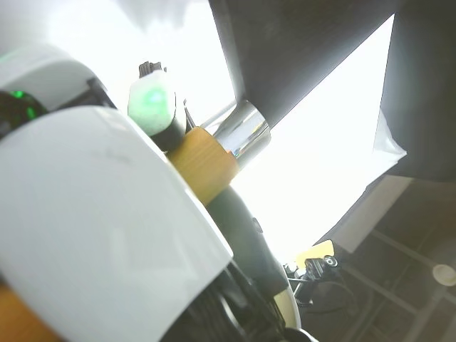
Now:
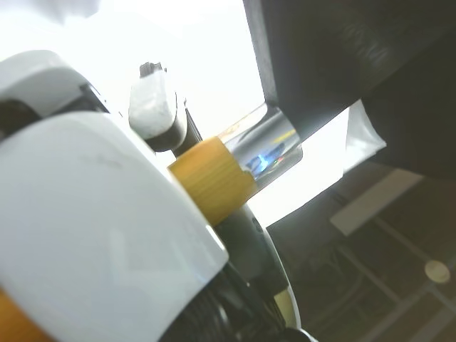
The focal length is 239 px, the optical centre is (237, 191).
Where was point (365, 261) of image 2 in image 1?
[372, 276]
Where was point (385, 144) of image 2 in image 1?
[405, 153]
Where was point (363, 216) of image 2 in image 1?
[363, 231]
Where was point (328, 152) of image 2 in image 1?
[358, 168]
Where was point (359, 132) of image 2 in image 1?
[383, 144]
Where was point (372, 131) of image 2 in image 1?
[393, 142]
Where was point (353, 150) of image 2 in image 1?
[377, 163]
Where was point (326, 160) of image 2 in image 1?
[355, 176]
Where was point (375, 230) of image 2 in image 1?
[375, 243]
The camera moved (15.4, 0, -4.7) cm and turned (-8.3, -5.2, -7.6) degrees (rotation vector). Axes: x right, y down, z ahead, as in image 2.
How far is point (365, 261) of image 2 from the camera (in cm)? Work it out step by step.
Same point in image 1: (372, 276)
Lens distortion: too large to triangulate
Depth ≈ 214.8 cm
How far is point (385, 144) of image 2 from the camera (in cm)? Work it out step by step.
Same point in image 1: (405, 153)
Lens distortion: too large to triangulate
Depth ≈ 67.7 cm
